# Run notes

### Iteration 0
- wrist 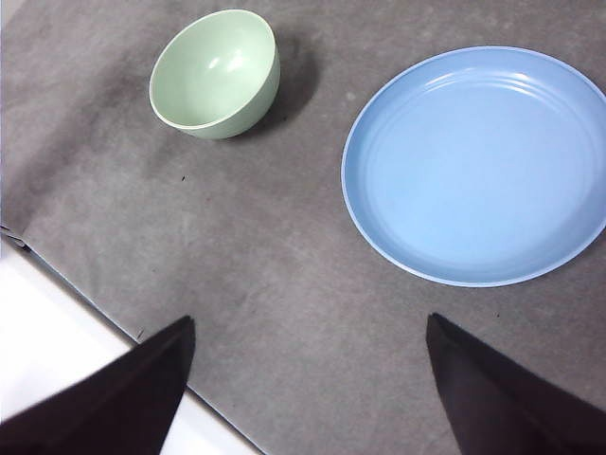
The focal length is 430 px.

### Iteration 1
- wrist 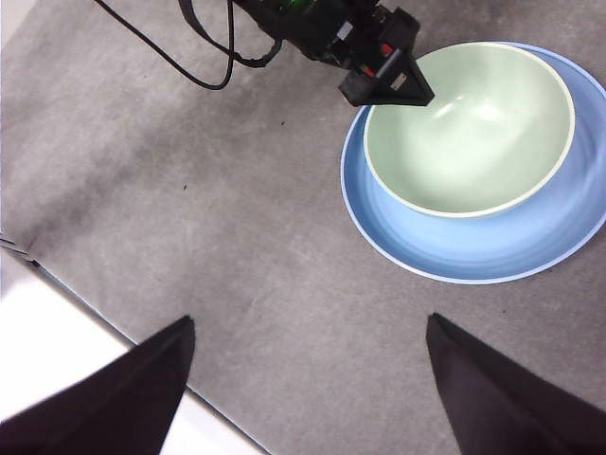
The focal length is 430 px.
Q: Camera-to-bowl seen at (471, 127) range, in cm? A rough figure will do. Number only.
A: 36
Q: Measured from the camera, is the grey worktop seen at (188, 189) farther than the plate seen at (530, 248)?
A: Yes.
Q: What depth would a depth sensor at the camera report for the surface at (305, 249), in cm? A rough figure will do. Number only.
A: 37
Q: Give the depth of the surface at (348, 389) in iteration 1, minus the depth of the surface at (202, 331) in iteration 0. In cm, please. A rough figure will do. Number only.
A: -5
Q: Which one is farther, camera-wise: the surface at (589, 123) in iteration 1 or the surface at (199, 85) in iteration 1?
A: surface at (199, 85) in iteration 1
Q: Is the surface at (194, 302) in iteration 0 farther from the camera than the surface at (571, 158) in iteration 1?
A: Yes.
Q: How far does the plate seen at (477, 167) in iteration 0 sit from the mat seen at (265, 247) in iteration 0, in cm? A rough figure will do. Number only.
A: 19
